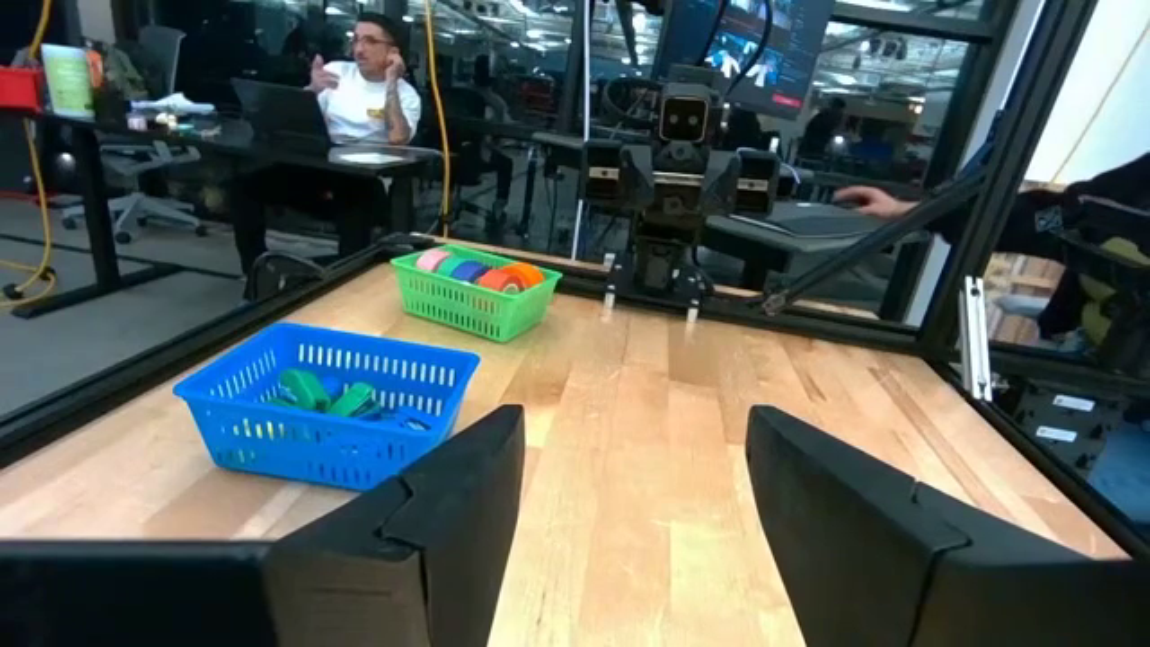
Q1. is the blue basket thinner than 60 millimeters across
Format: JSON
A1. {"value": false}

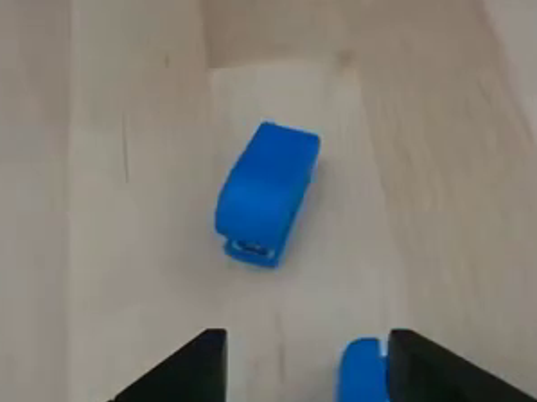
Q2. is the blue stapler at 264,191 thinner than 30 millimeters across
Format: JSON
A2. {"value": true}

